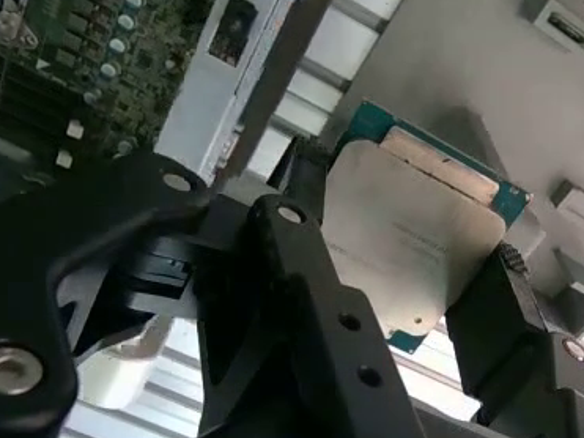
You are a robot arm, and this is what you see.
Question: what depth is the point at (x=359, y=388) at
Answer: 7.6 centimetres

Question: what depth is the point at (x=96, y=293) at
Answer: 9.6 centimetres

Question: what depth is the point at (x=33, y=63) at
Answer: 36.4 centimetres

Question: what depth is the point at (x=41, y=19) at
Answer: 35.3 centimetres

Question: what depth is the point at (x=562, y=290) at
Answer: 40.3 centimetres

